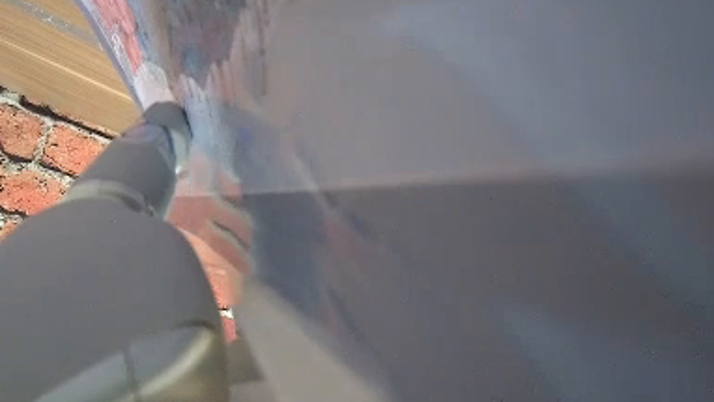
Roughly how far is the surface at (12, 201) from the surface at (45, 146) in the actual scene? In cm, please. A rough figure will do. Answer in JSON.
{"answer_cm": 8}
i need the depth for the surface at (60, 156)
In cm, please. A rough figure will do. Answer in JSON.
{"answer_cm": 51}
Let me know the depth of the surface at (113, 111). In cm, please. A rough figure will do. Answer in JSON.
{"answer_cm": 48}
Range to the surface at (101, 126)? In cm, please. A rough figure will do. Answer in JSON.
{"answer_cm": 54}
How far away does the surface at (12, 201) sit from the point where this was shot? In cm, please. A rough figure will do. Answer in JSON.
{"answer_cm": 47}
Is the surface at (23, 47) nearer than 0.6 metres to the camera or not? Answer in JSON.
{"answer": true}
